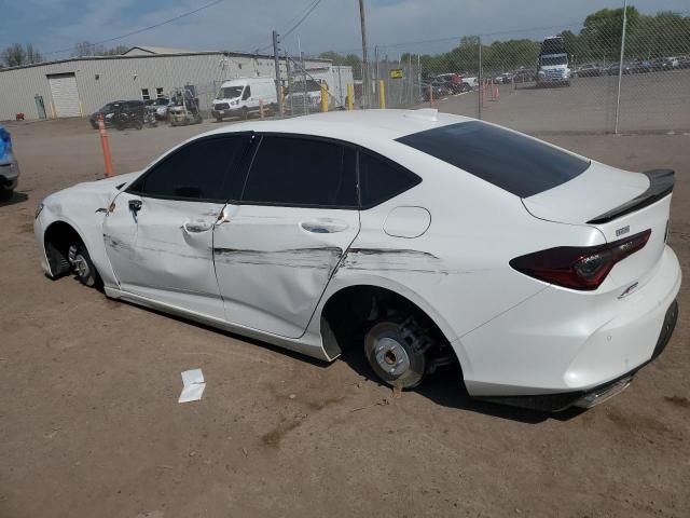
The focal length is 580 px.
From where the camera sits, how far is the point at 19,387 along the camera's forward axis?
382cm

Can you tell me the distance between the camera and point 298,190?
349cm

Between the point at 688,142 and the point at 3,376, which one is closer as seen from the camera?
the point at 3,376

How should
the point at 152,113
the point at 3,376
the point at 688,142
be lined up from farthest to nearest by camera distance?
the point at 152,113 > the point at 688,142 > the point at 3,376

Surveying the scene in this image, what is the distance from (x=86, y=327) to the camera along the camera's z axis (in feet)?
15.4

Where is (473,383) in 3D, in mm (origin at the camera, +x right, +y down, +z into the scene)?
(647, 626, 2938)

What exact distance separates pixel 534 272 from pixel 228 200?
2032 mm

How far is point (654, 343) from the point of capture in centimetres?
286

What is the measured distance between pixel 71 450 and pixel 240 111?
29800 mm

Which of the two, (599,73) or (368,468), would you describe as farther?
(599,73)

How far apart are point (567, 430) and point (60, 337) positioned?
3708 mm

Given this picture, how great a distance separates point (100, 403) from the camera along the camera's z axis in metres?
3.58

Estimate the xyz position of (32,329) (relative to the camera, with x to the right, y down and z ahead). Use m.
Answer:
(-2.52, 0.57, 4.72)

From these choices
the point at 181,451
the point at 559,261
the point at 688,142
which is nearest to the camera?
the point at 559,261

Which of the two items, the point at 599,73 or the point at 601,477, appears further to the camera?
the point at 599,73

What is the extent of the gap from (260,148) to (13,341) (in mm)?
2539

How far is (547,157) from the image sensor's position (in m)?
3.52

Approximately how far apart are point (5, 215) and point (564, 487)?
9296mm

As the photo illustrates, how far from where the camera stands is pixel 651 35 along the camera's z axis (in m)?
13.6

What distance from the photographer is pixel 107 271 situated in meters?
4.78

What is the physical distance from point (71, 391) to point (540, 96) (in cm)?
1739

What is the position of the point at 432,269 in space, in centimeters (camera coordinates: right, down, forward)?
(43, 5, 288)

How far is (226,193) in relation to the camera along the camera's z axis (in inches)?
150
